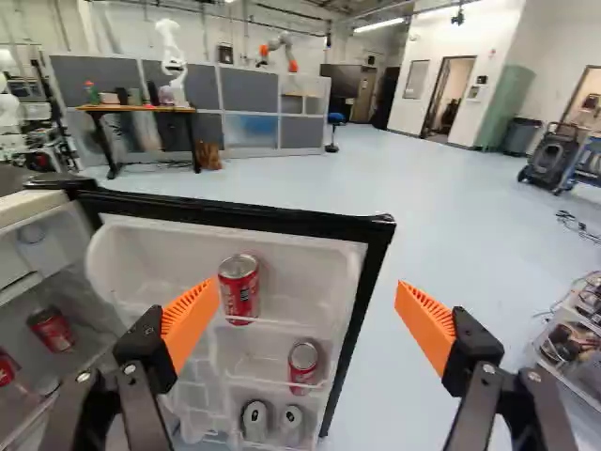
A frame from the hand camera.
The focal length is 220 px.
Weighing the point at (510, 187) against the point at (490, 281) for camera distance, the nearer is the point at (490, 281).
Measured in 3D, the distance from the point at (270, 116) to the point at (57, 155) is 2.6 m.
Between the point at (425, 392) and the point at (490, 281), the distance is 1.0 m.
